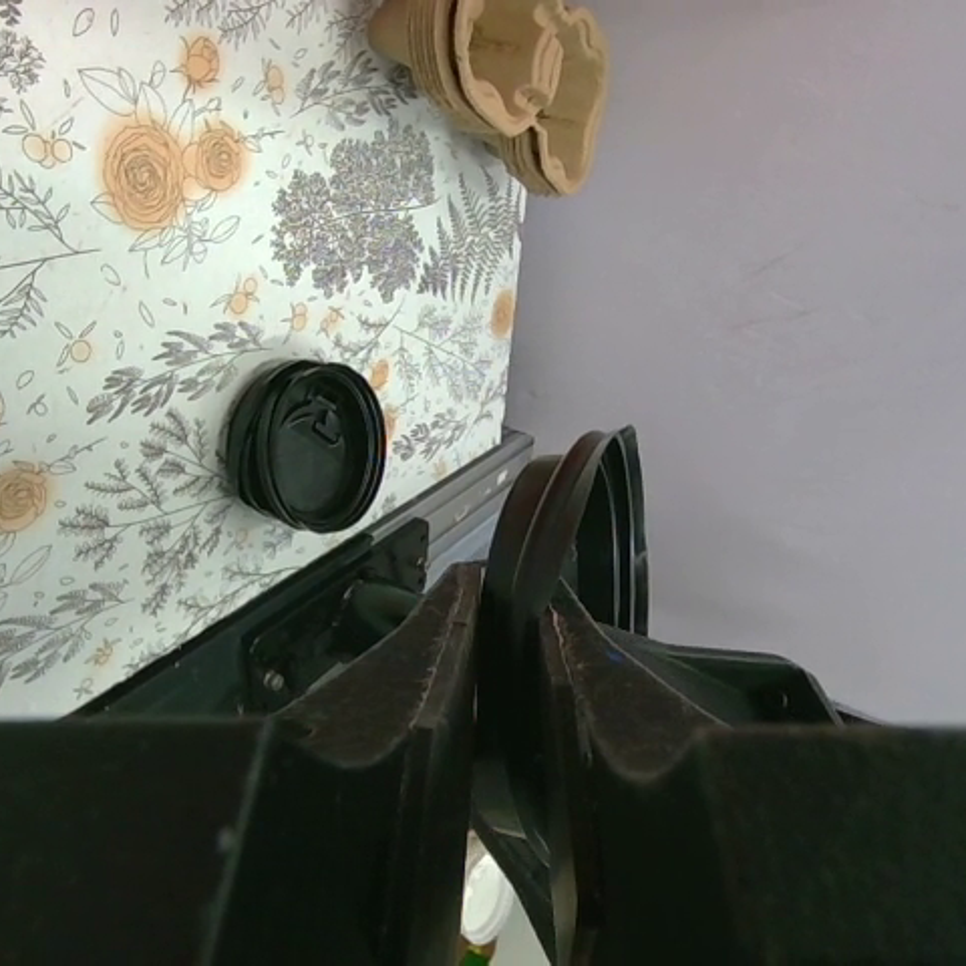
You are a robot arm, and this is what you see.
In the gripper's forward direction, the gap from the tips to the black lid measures 21.6 cm.
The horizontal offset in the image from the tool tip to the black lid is 11.0 cm to the left.
